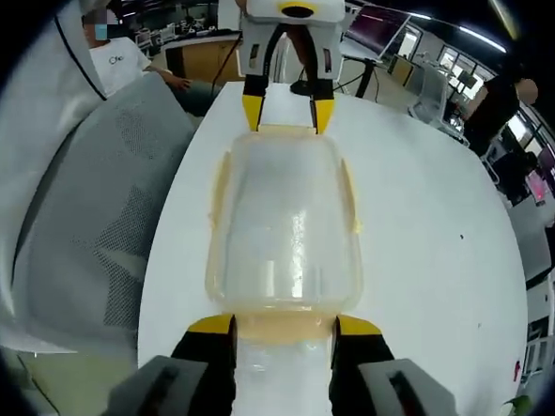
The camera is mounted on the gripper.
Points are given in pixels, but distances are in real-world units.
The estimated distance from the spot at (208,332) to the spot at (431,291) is 33.5 cm.
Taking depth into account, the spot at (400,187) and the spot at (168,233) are 41.9 cm apart.
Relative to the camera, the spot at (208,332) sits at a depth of 7.6 cm.
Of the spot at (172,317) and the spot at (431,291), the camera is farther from the spot at (431,291).
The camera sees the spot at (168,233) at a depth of 24.7 cm.
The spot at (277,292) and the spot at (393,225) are 23.7 cm apart.
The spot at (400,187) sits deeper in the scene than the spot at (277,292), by 18.0 cm.
